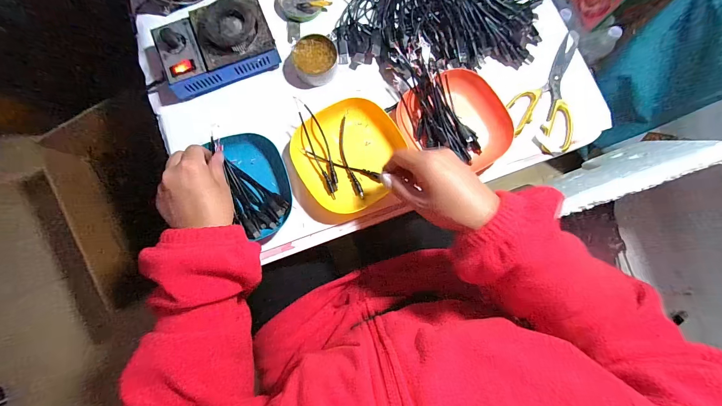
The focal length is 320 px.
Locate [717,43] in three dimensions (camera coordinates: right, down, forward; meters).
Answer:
(0.552, -0.247, 0.489)

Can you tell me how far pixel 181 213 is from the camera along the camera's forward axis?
1.093ft

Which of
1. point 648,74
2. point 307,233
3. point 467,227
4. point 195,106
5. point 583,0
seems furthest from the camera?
point 583,0

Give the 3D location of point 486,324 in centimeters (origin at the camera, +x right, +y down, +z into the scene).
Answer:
(12.5, 12.1, 31.5)

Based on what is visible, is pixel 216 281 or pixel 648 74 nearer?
pixel 216 281

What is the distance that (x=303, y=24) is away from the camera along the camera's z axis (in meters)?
0.469

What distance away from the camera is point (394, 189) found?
34.8 centimetres

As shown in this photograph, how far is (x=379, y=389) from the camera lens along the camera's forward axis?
10.18 inches

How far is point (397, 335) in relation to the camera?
1.097 feet

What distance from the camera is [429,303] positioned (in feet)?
1.335

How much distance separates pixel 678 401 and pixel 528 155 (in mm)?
311

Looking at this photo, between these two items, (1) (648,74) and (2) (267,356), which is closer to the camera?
(2) (267,356)

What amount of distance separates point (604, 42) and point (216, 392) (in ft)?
3.593

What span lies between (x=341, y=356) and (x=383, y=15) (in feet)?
1.474

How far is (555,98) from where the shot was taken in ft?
1.466

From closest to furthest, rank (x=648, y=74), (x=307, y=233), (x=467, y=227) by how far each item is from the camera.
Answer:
(x=467, y=227)
(x=307, y=233)
(x=648, y=74)

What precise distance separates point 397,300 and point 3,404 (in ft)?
3.994

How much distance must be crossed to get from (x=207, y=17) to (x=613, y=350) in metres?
0.562

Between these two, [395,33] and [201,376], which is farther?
[395,33]

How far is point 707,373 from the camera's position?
22.9cm

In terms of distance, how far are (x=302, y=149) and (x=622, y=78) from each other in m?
0.687

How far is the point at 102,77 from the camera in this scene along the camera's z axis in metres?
0.730

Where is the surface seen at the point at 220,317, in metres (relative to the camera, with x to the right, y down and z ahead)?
(-0.155, 0.126, 0.350)
